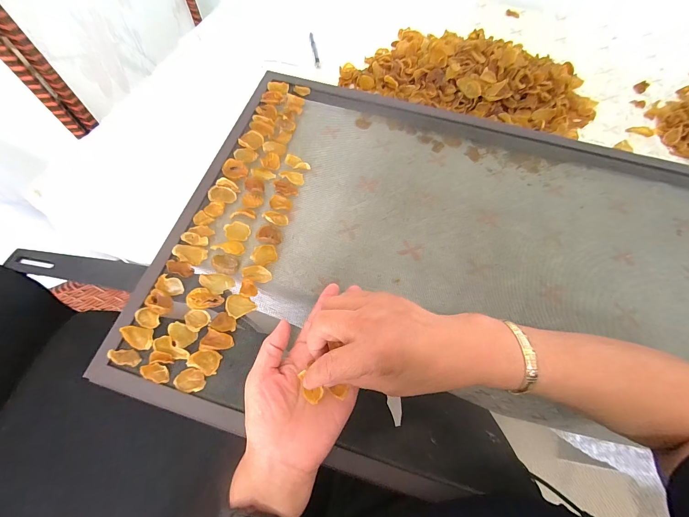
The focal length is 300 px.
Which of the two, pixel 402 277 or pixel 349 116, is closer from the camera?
pixel 402 277

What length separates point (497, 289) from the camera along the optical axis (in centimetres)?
37.2

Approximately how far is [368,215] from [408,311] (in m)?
0.205

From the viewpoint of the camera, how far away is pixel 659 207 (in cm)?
42.7

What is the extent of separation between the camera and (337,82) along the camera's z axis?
546 millimetres

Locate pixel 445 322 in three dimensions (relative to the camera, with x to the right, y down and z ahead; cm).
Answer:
(8.2, 5.2, 24.3)

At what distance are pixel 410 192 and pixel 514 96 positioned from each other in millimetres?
248

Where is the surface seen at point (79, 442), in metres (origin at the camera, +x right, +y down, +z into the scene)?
(-0.520, 0.361, 0.592)

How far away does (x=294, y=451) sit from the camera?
233 mm

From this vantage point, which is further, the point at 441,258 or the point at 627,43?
the point at 627,43

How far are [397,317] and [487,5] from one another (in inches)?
31.31

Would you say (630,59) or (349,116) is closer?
(349,116)

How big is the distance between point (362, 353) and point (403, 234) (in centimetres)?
22.8

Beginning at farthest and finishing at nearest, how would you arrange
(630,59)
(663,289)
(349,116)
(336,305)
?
(630,59), (349,116), (663,289), (336,305)

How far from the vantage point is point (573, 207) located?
42.6 cm

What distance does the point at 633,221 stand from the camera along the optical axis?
421 millimetres

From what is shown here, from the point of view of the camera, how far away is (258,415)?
0.242 meters

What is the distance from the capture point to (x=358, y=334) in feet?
0.721

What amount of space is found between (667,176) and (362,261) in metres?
0.469

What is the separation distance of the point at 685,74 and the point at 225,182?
836 millimetres

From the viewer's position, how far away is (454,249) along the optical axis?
0.393 meters

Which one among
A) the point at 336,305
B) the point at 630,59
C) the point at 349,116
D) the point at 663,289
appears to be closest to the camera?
the point at 336,305

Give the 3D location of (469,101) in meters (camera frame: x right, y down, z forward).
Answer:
(0.202, -0.252, 0.486)
